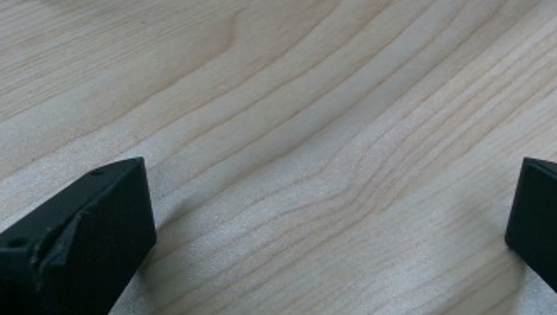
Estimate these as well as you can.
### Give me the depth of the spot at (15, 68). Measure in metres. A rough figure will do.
0.12

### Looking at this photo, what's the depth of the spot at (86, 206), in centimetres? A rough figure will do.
6

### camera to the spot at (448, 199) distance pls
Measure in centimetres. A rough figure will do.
9

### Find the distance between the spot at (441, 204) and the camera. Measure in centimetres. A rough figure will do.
9

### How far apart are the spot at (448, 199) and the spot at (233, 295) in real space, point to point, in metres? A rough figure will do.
0.06

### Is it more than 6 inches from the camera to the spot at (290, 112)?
nope

